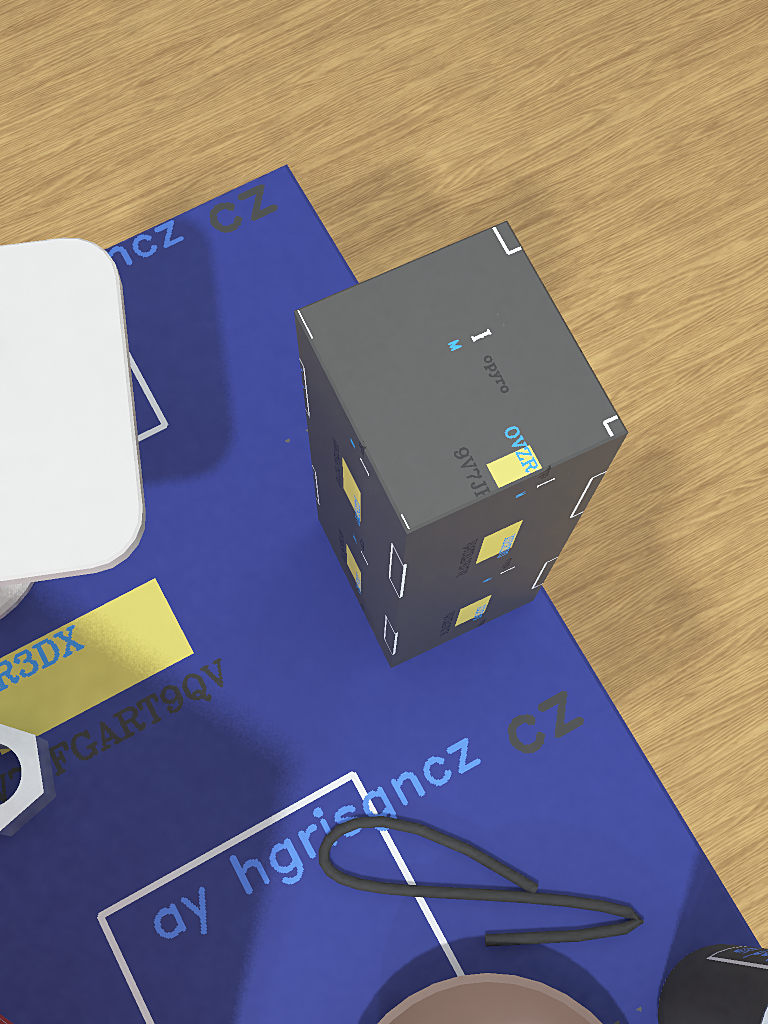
<question>What is the range offset of point (x=520, y=575) behind the box at (x=450, y=437), in centimeters? Leave out the unit.</question>
<answer>12.2</answer>
<question>What is the range offset of point (x=268, y=298) behind point (x=506, y=546), in centimeters? Leave out the unit.</question>
<answer>16.5</answer>
<question>What is the range offset of point (x=38, y=210) behind point (x=490, y=399), in centimeters? Leave out the unit.</question>
<answer>129.2</answer>
<question>Depth of point (x=57, y=379) from the viewer, in centimeters? Leave out the unit.</question>
<answer>40.5</answer>
<question>Camera-to-point (x=553, y=513) range, in centimeters? Leave out the unit.</question>
<answer>38.5</answer>
